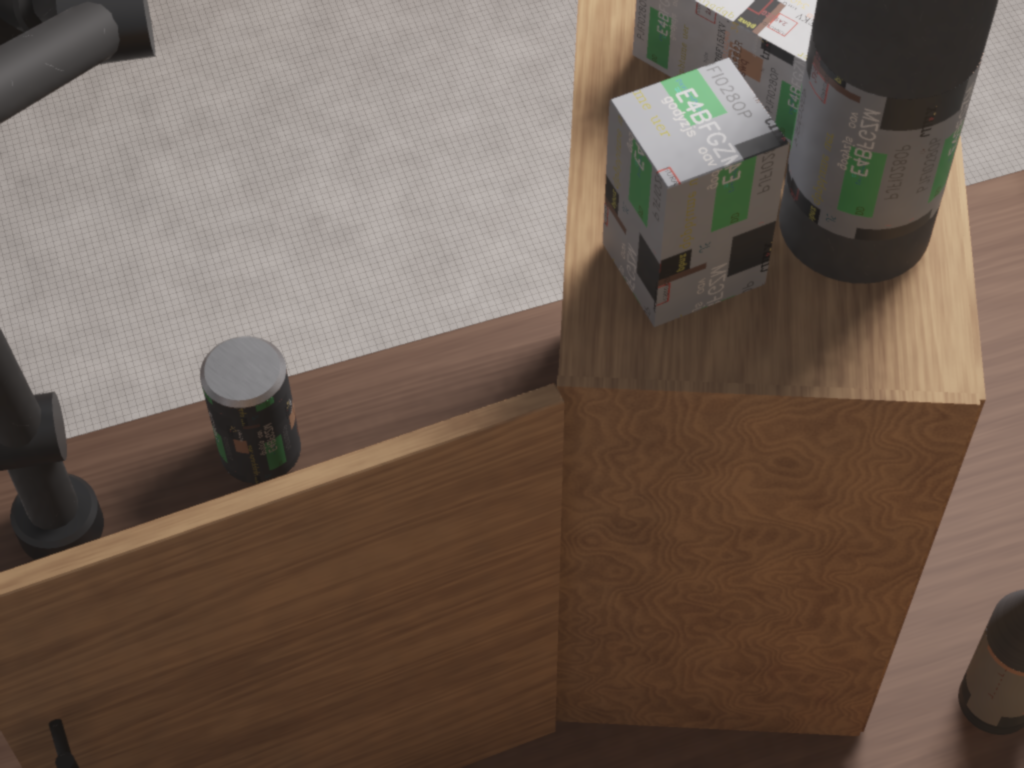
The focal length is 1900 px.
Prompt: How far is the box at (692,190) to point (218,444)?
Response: That's roughly 0.65 m.

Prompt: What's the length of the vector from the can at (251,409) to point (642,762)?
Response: Around 0.39 m, point to point.

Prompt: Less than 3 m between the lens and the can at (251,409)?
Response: yes

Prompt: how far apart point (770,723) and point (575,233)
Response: It comes to 0.48 m.

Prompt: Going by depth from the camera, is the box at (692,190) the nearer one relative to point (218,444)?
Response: yes

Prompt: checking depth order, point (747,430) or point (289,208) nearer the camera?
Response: That's point (747,430).

